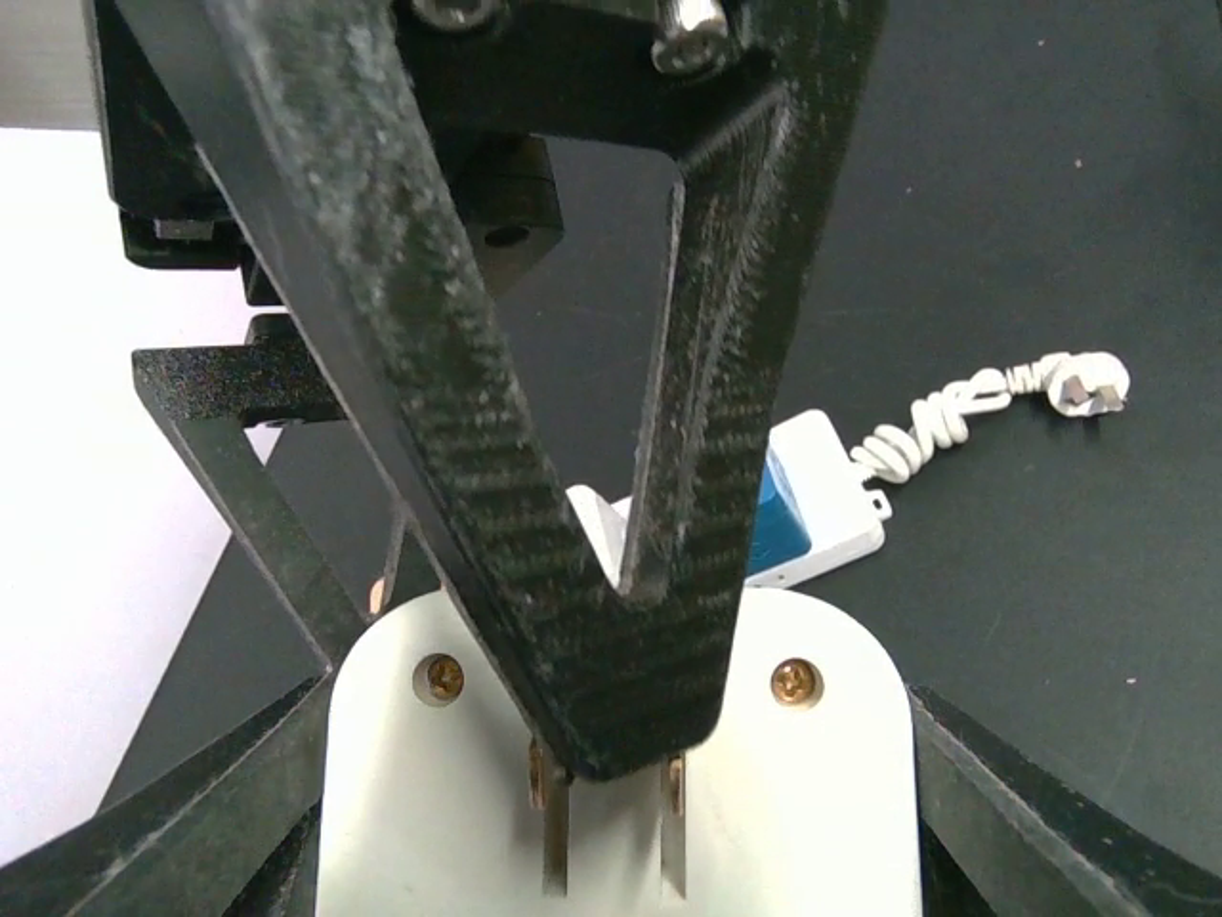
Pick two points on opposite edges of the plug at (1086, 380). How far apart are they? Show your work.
Actual span ≈ 3.1 cm
Edge pixels: (1083, 353), (1092, 415)
Apparent span = sqrt((1092 - 1083)^2 + (415 - 353)^2) = 63 px
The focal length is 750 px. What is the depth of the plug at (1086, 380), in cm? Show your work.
Depth = focal length * actual span / apparent span = 750 * 3.1 / 63 = 36.9 cm
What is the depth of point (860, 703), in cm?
8.0
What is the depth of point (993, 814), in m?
0.071
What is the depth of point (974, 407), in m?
0.372
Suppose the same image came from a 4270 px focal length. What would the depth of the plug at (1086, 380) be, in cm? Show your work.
Depth = focal length * actual span / apparent span = 4270 * 3.1 / 63 = 210.1 cm
